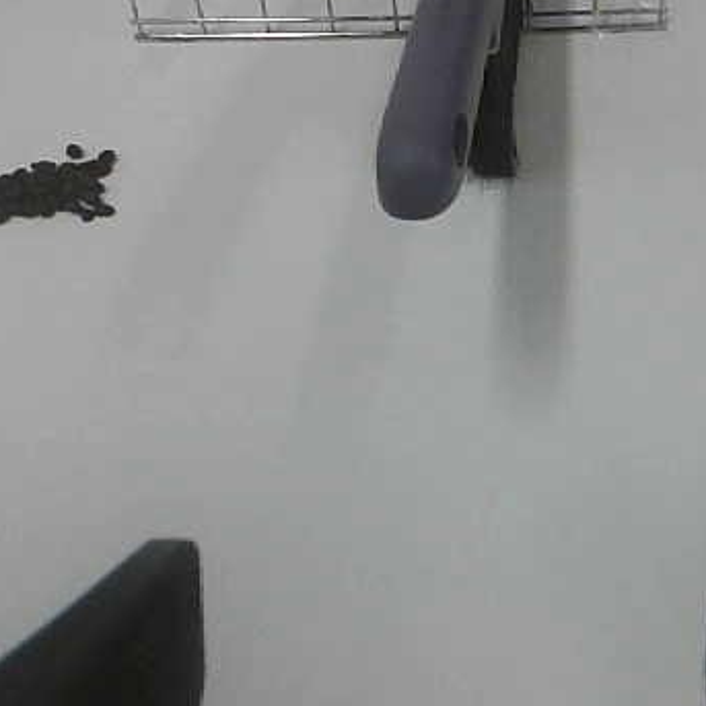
Seen from the wrist camera, the brush handle at pixel column 445, row 66 sits off the gripper axis vertically, at 35 mm up.
The remaining forward travel before the fingers are even with the brush handle at pixel column 445, row 66 is 254 mm.
